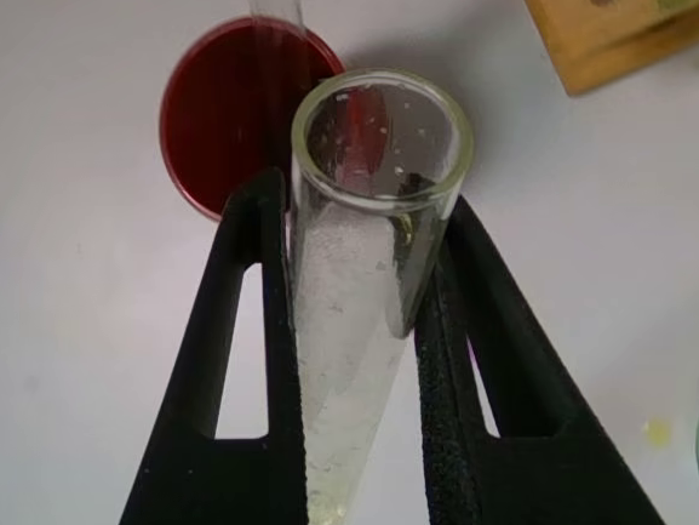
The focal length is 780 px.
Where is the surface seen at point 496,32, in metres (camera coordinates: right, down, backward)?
(0.067, -0.106, -0.361)

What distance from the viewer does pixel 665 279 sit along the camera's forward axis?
0.343 meters

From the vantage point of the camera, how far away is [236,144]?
35.2 centimetres

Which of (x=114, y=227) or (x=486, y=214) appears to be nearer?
(x=486, y=214)

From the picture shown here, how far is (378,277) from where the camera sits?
0.108 meters

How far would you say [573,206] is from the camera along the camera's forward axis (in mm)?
353

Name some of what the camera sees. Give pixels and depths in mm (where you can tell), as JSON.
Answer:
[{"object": "yellow drop", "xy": [654, 428], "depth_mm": 346}, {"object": "red cup", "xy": [227, 109], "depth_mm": 340}, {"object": "clear test tube", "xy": [349, 364]}]

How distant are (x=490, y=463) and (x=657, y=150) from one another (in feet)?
0.966

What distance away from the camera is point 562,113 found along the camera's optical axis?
0.353 metres

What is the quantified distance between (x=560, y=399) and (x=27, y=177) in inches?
16.39

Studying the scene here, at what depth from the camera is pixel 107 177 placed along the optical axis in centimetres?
42.4

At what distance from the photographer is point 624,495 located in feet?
0.255

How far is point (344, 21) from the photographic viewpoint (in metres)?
0.381

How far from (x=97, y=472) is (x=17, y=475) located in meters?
0.057

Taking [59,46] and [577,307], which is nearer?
[577,307]

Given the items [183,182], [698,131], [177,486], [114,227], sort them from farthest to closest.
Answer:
[114,227], [698,131], [183,182], [177,486]

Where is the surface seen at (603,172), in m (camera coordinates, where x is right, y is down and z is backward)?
(0.110, -0.039, -0.349)

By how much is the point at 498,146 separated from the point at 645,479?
157 millimetres
